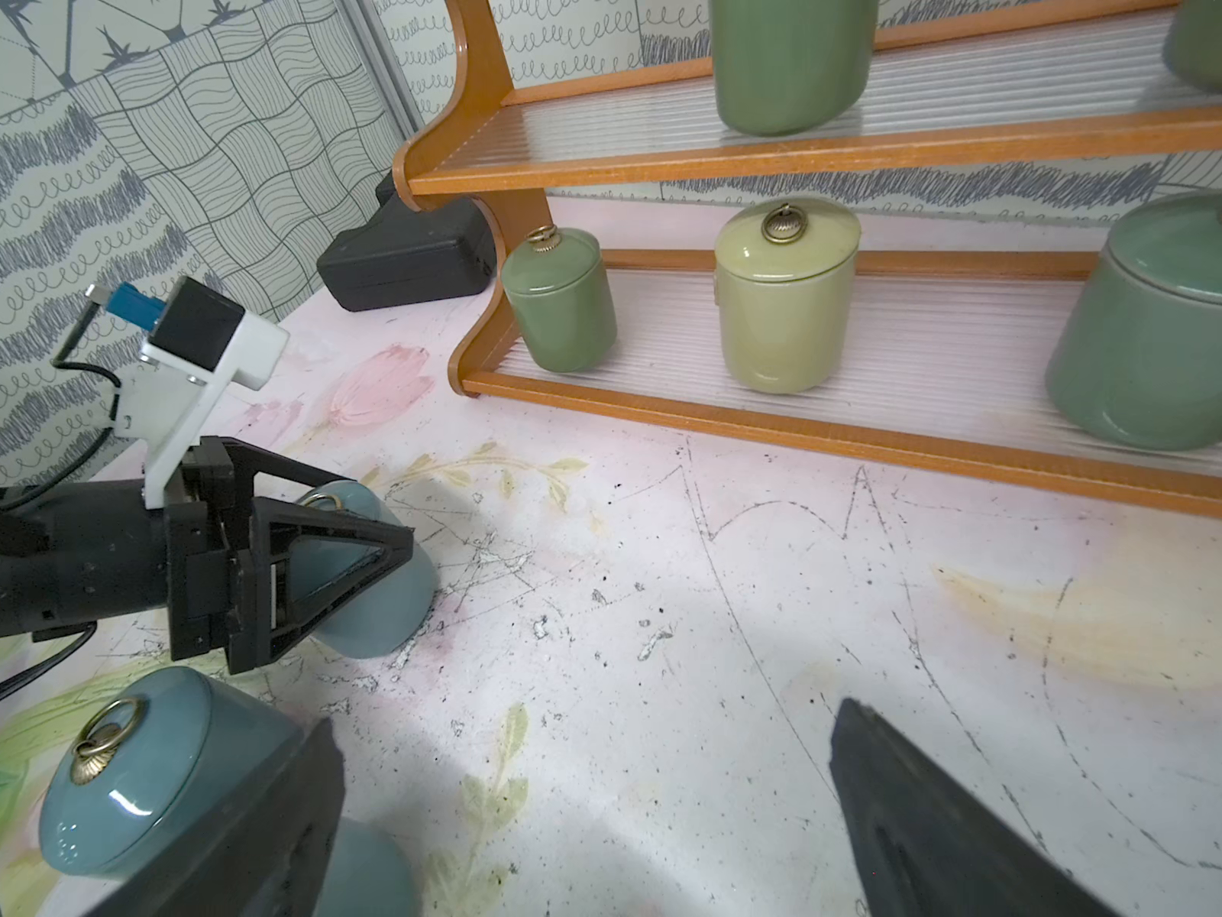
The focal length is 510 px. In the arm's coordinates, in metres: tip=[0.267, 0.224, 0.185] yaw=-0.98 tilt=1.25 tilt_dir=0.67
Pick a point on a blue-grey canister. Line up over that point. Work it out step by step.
Blue-grey canister: pixel (170, 746)
Going straight down, the gripper lands at: (682, 880)
Gap right in the picture ≈ -0.207 m
Gap up in the picture ≈ 0.036 m
Picture right, in the arm's axes = (cos(yaw), sin(yaw)) = (cos(-0.98), sin(-0.98)) = (0.557, -0.830)
Picture up, in the arm's axes = (-sin(yaw), cos(yaw)) = (0.830, 0.557)
Move = gap right × picture right + gap up × picture up = -0.207 × (0.557, -0.830) + 0.036 × (0.830, 0.557) = (-0.085, 0.192) m
Target = tip + move = (0.267, 0.224) + (-0.085, 0.192) = (0.182, 0.416) m
Distance to move = √((-0.085)² + 0.192²) = 0.210 m
Already lined up (within 0.02 m)? 0.210 ≥ 0.02, so no
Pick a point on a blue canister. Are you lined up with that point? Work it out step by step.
Blue canister: pixel (384, 616)
Going straight down, the gripper lands at: (682, 880)
Gap right in the picture ≈ -0.152 m
Gap up in the picture ≈ 0.109 m
Picture right, in the arm's axes = (cos(yaw), sin(yaw)) = (cos(-0.98), sin(-0.98)) = (0.557, -0.830)
Picture up, in the arm's axes = (-sin(yaw), cos(yaw)) = (0.830, 0.557)
Move = gap right × picture right + gap up × picture up = -0.152 × (0.557, -0.830) + 0.109 × (0.830, 0.557) = (0.006, 0.187) m
Target = tip + move = (0.267, 0.224) + (0.006, 0.187) = (0.273, 0.411) m
Distance to move = √(0.006² + 0.187²) = 0.187 m
Lined up (within 0.02 m)? 0.187 ≥ 0.02, so no
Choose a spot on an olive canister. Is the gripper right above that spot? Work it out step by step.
Olive canister: pixel (786, 246)
Going straight down, the gripper lands at: (682, 880)
Gap right in the picture ≈ 0.098 m
Gap up in the picture ≈ 0.240 m
Picture right, in the arm's axes = (cos(yaw), sin(yaw)) = (cos(-0.98), sin(-0.98)) = (0.557, -0.830)
Picture up, in the arm's axes = (-sin(yaw), cos(yaw)) = (0.830, 0.557)
Move = gap right × picture right + gap up × picture up = 0.098 × (0.557, -0.830) + 0.240 × (0.830, 0.557) = (0.254, 0.052) m
Target = tip + move = (0.267, 0.224) + (0.254, 0.052) = (0.521, 0.276) m
Distance to move = √(0.254² + 0.052²) = 0.259 m
Lined up (within 0.02 m)? 0.259 ≥ 0.02, so no
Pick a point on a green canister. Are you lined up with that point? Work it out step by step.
Green canister: pixel (1148, 387)
Going straight down, the gripper lands at: (682, 880)
Gap right in the picture ≈ 0.240 m
Gap up in the picture ≈ 0.157 m
Picture right, in the arm's axes = (cos(yaw), sin(yaw)) = (cos(-0.98), sin(-0.98)) = (0.557, -0.830)
Picture up, in the arm's axes = (-sin(yaw), cos(yaw)) = (0.830, 0.557)
Move = gap right × picture right + gap up × picture up = 0.240 × (0.557, -0.830) + 0.157 × (0.830, 0.557) = (0.264, -0.112) m
Target = tip + move = (0.267, 0.224) + (0.264, -0.112) = (0.531, 0.112) m
Distance to move = √(0.264² + (-0.112)²) = 0.287 m
Lined up (within 0.02 m)? 0.287 ≥ 0.02, so no
